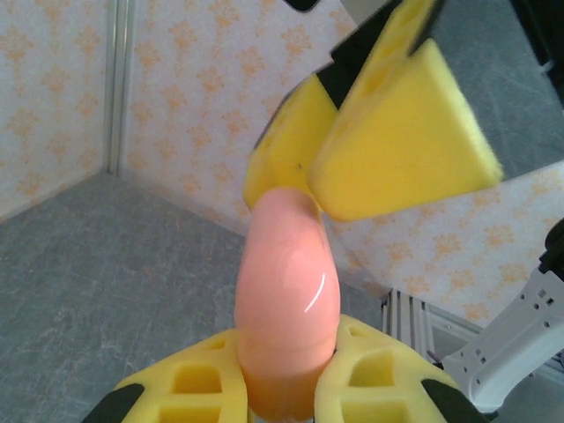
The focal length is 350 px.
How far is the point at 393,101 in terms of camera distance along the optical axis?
0.07 meters

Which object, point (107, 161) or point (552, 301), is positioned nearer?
point (552, 301)

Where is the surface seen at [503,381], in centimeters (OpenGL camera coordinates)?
(24.7, -18.5, -37.6)

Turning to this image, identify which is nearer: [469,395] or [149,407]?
[149,407]

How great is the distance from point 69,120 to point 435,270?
810mm

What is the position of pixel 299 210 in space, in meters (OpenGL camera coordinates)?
(0.005, 0.000, -0.080)

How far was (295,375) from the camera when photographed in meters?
0.07

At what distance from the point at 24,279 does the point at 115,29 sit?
1.592 ft

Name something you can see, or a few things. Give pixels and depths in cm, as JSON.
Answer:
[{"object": "pink charging case", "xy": [287, 282], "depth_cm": 6.2}]

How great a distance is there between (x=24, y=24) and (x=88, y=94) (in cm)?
18.2

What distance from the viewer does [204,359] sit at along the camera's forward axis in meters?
0.07

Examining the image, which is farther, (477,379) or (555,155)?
(477,379)

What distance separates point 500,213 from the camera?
64.8 centimetres

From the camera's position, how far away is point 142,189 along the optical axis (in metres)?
0.80

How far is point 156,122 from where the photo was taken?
0.77 meters

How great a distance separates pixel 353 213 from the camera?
0.267 ft

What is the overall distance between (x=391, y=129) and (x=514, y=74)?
0.03 metres

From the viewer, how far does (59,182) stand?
718 mm
